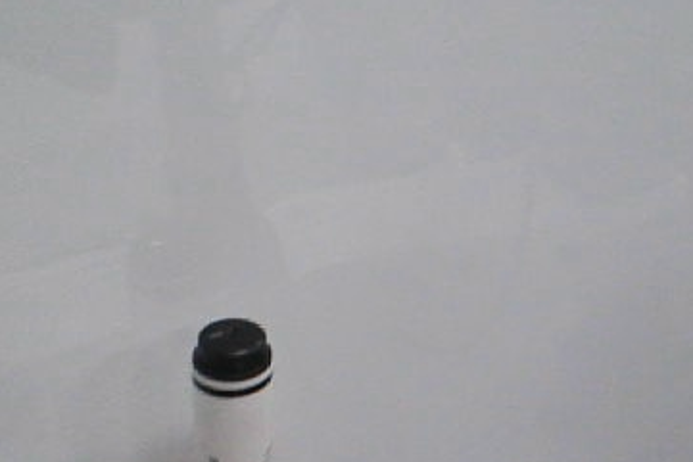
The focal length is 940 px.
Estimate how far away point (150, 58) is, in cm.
16.3
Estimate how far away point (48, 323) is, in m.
0.175
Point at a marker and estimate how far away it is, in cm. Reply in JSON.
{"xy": [233, 428], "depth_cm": 18.4}
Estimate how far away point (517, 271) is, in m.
0.240
